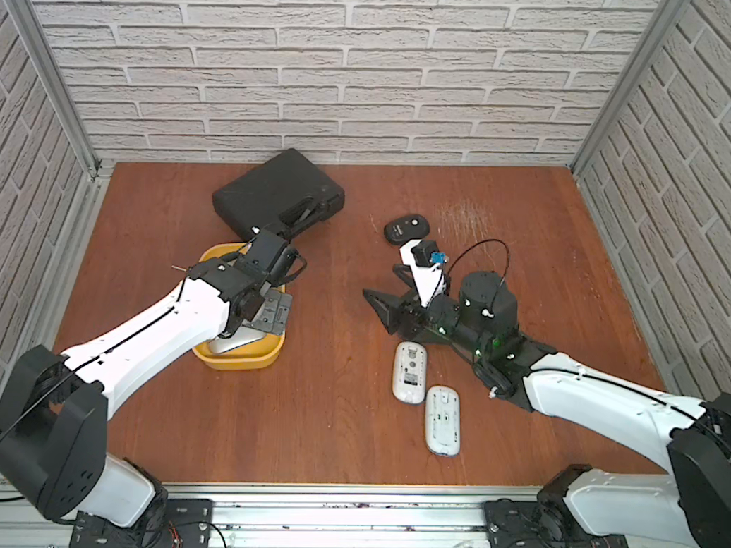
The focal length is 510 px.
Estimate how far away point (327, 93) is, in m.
1.12
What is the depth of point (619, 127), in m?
1.12
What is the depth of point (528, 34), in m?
1.01
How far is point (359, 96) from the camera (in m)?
1.12
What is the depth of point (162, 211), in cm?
113.9
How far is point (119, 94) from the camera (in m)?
1.11
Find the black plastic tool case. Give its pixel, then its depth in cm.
(284, 195), 109.4 cm
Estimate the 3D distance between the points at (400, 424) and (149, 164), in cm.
81.9
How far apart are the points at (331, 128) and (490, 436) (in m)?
0.71
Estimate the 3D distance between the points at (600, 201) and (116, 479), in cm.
113.9
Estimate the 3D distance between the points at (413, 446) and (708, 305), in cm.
55.4
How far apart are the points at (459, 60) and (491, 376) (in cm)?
66.5
